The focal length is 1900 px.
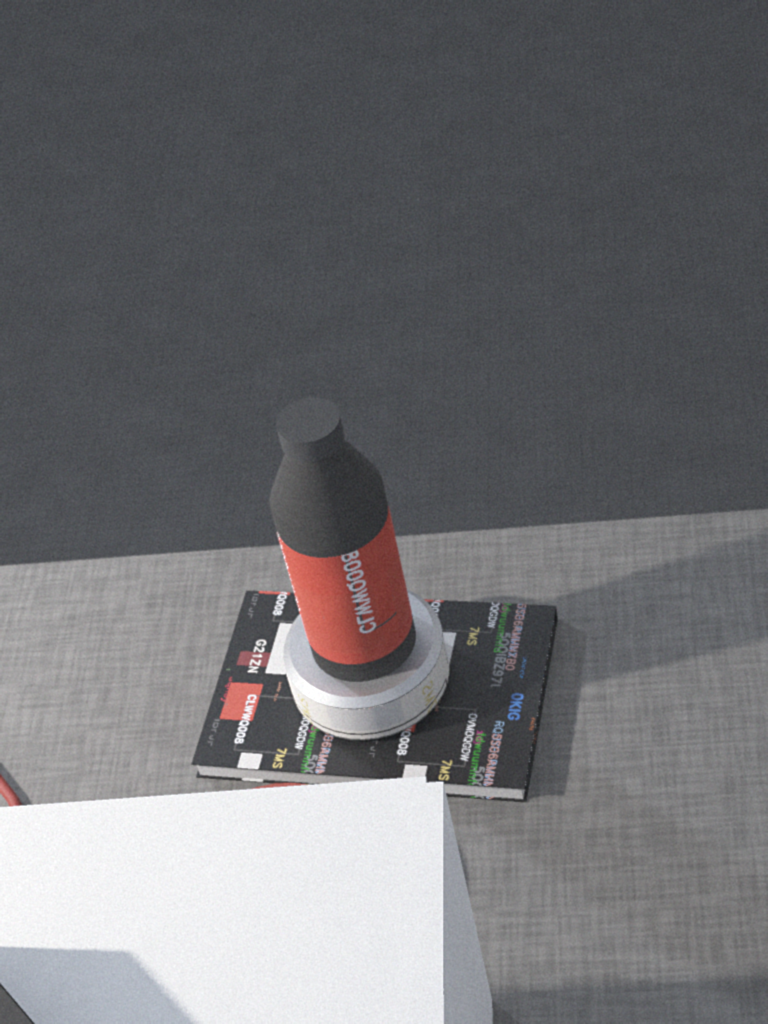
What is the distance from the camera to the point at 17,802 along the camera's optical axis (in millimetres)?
1009

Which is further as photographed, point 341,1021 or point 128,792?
point 128,792

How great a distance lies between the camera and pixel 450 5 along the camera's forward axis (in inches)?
124.11

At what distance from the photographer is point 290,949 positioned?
72.4cm

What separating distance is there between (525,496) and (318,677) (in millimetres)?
1391

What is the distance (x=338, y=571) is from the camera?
0.914 metres

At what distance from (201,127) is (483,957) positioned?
7.514 feet

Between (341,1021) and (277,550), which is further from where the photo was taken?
(277,550)

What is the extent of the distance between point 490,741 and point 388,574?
113 mm

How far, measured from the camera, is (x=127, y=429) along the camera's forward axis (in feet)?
8.371

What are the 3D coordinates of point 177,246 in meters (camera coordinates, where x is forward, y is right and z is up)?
(2.813, -0.306, 0.394)

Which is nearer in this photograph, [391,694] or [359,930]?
[359,930]

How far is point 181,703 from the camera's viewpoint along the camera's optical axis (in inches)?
41.18

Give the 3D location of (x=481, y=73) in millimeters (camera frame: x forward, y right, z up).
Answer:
(3002, 154, 694)

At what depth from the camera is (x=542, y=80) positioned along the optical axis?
2963 mm

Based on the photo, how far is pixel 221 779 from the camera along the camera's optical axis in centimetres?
100.6

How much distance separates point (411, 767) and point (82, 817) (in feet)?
0.783

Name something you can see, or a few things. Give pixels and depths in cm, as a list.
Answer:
- bottle [340, 547]: 90.2 cm
